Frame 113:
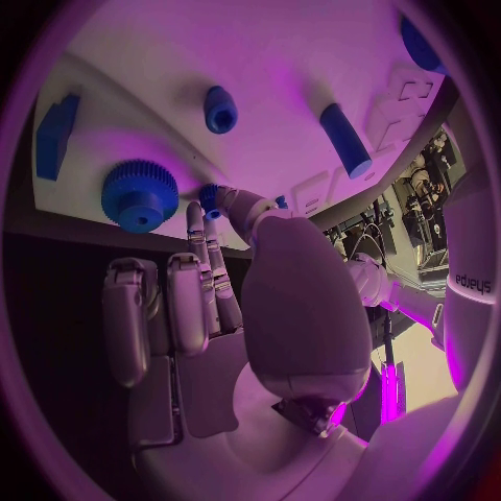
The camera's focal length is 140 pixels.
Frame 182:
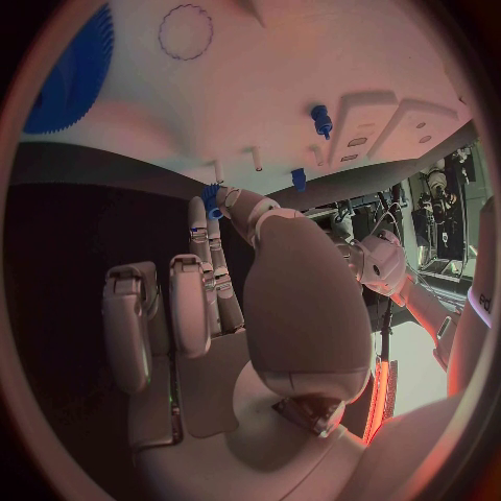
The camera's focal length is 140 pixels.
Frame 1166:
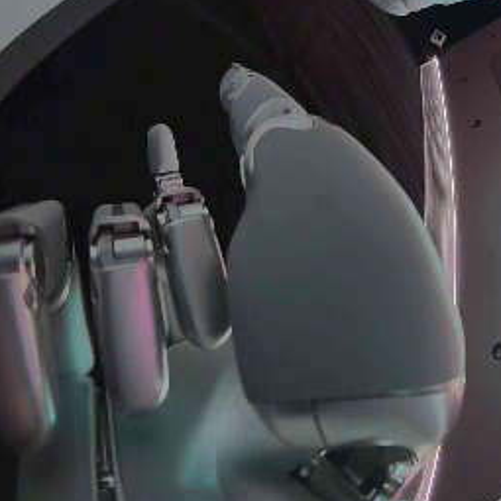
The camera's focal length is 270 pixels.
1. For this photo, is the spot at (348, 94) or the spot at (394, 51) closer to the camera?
The spot at (348, 94)
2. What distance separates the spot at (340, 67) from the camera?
Roughly 112.7 cm
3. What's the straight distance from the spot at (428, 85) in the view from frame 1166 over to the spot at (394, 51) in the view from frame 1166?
Roughly 73.1 cm
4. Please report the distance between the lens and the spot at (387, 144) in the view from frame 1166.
Roughly 139.1 cm
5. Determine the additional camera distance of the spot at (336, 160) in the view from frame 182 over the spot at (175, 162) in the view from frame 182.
Roughly 3.7 cm
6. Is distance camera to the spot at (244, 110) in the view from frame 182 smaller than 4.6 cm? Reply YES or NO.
NO
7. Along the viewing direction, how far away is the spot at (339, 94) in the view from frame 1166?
Roughly 108.5 cm
